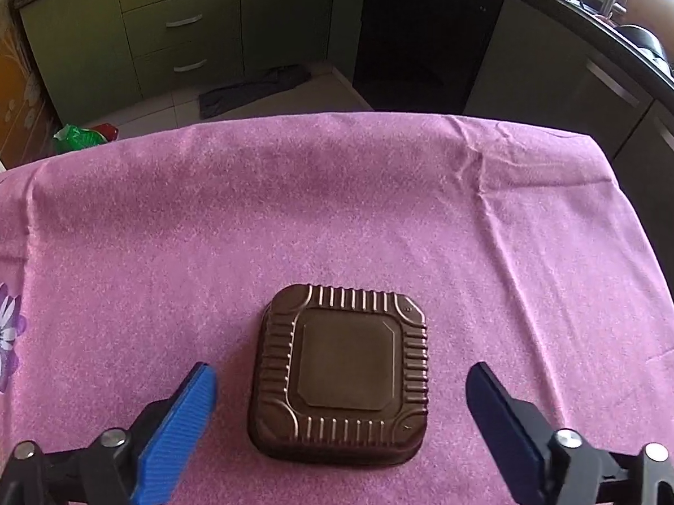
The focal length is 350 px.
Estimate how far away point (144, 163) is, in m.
0.156
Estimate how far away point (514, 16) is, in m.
0.532
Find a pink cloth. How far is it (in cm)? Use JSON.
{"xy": [140, 258], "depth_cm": 15.3}
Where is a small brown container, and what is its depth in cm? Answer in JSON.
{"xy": [341, 365], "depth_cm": 11.3}
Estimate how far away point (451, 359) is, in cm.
14.6
